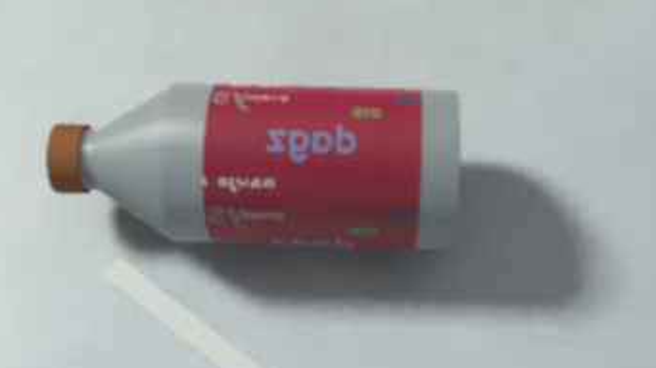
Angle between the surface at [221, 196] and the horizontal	51 deg
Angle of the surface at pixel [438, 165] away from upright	64 deg
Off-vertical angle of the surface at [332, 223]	18 deg
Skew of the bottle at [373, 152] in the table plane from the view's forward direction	84 deg
